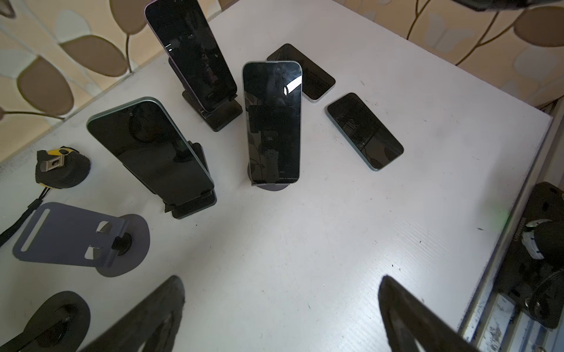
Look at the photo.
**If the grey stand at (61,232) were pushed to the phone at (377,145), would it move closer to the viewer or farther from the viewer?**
Farther

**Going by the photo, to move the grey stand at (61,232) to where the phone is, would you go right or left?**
Right

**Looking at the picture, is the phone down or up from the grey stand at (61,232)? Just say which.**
Up

